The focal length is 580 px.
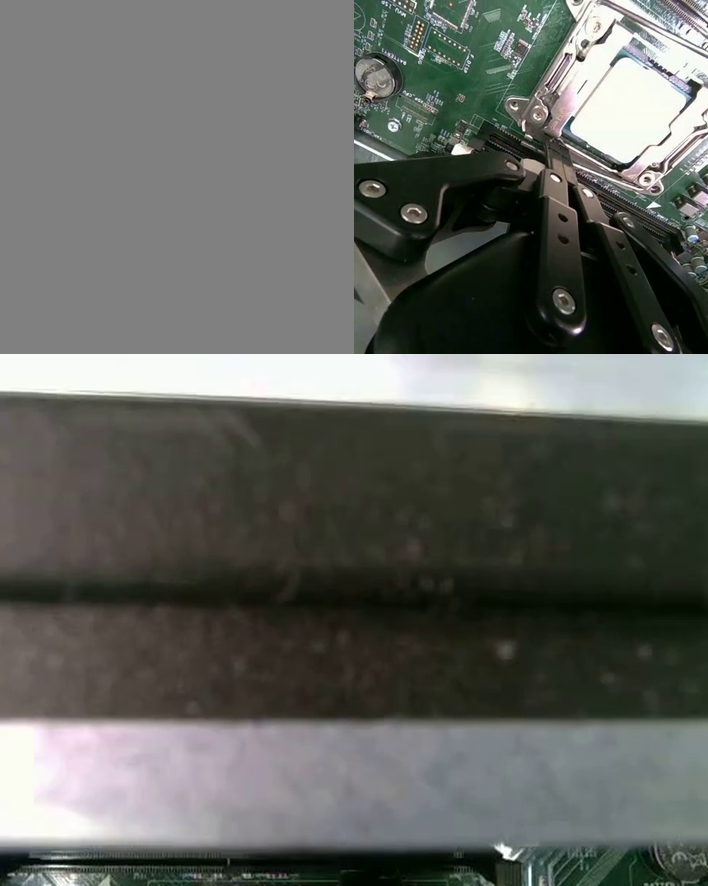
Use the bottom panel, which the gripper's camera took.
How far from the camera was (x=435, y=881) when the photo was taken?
16.3 cm

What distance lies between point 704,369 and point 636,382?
0.094 feet

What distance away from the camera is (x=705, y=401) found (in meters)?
0.227

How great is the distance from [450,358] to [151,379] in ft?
0.359

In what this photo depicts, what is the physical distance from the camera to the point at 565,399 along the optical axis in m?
0.221

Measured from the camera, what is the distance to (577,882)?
0.554 ft

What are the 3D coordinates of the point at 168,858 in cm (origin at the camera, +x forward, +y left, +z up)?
(15.9, 5.3, -6.8)

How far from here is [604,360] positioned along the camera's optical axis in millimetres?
224

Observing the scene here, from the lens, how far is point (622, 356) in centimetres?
22.5

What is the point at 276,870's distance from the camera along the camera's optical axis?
16.1cm

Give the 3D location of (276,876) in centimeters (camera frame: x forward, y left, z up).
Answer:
(16.1, 2.2, -7.3)

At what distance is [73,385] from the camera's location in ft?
0.668

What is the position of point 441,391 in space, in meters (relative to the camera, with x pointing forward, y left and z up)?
(0.217, -0.032, 0.084)

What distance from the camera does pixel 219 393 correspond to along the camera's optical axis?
0.685ft
